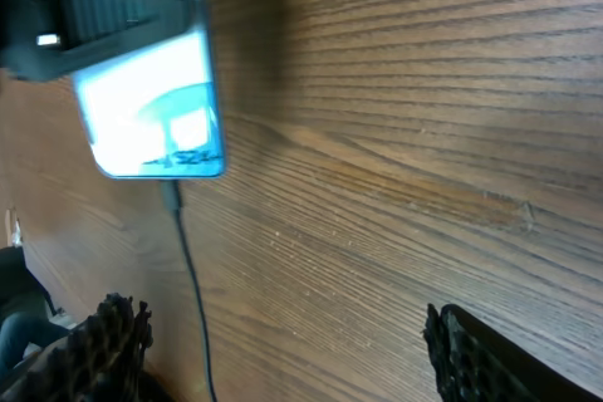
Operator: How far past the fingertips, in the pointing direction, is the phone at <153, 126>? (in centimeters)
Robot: 13.3 centimeters
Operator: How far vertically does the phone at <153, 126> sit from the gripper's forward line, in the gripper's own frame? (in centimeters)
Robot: Up by 0.5 centimeters
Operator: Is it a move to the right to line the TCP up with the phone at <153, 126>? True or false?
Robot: False
